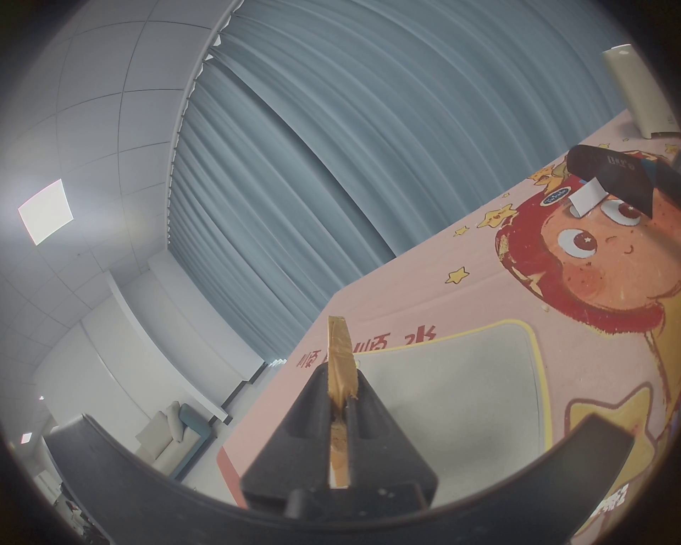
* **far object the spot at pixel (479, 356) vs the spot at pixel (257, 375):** the spot at pixel (257, 375)
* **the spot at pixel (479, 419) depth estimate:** 0.08m
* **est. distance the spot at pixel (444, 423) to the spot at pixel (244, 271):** 1.99m
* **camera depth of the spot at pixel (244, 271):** 1.77m
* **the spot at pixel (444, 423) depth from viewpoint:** 0.10m
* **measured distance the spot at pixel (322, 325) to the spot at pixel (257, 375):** 3.23m
